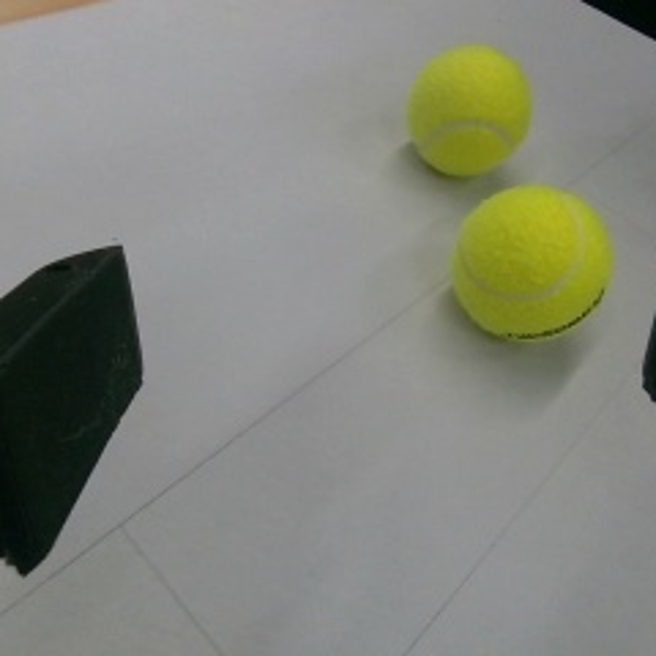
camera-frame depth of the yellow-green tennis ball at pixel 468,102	292 mm
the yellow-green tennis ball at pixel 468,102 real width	64 mm
